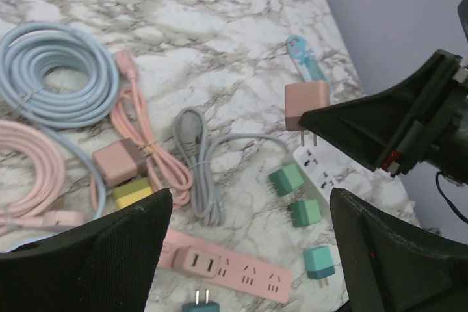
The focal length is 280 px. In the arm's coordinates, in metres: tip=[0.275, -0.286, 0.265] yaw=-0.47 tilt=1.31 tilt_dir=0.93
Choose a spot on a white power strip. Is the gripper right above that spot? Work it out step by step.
White power strip: at (320, 182)
Going straight down, the gripper lands at: (145, 238)
Gap right in the image ≈ 0.265 m
Gap up in the image ≈ 0.107 m
Image right, in the arm's axes = (cos(yaw), sin(yaw)) = (cos(-0.47), sin(-0.47)) = (0.892, -0.453)
Image up, in the arm's axes = (-sin(yaw), cos(yaw)) = (0.453, 0.892)
Move = gap right * image right + gap up * image up = 0.265 * (0.892, -0.453) + 0.107 * (0.453, 0.892) = (0.285, -0.025) m
Target = tip + move = (0.275, -0.286) + (0.285, -0.025) = (0.560, -0.311) m
Length of the move = sqrt(0.285^2 + (-0.025)^2) = 0.286 m
Lined up (within 0.02 m)? 0.286 >= 0.02, so no
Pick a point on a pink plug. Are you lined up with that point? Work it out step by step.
Pink plug: at (123, 56)
Going straight down, the gripper lands at: (145, 238)
Gap right in the image ≈ -0.068 m
Gap up in the image ≈ 0.219 m
Image right, in the arm's axes = (cos(yaw), sin(yaw)) = (cos(-0.47), sin(-0.47)) = (0.892, -0.453)
Image up, in the arm's axes = (-sin(yaw), cos(yaw)) = (0.453, 0.892)
Move = gap right * image right + gap up * image up = -0.068 * (0.892, -0.453) + 0.219 * (0.453, 0.892) = (0.039, 0.226) m
Target = tip + move = (0.275, -0.286) + (0.039, 0.226) = (0.314, -0.060) m
Length of the move = sqrt(0.039^2 + 0.226^2) = 0.229 m
Lined up (within 0.02 m)? 0.229 >= 0.02, so no
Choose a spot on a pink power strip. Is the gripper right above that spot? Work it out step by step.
Pink power strip: at (247, 274)
Going straight down, the gripper lands at: (145, 238)
Gap right in the image ≈ 0.129 m
Gap up in the image ≈ -0.041 m
Image right, in the arm's axes = (cos(yaw), sin(yaw)) = (cos(-0.47), sin(-0.47)) = (0.892, -0.453)
Image up, in the arm's axes = (-sin(yaw), cos(yaw)) = (0.453, 0.892)
Move = gap right * image right + gap up * image up = 0.129 * (0.892, -0.453) + (-0.041) * (0.453, 0.892) = (0.096, -0.095) m
Target = tip + move = (0.275, -0.286) + (0.096, -0.095) = (0.371, -0.381) m
Length of the move = sqrt(0.096^2 + (-0.095)^2) = 0.135 m
Lined up (within 0.02 m)? 0.135 >= 0.02, so no
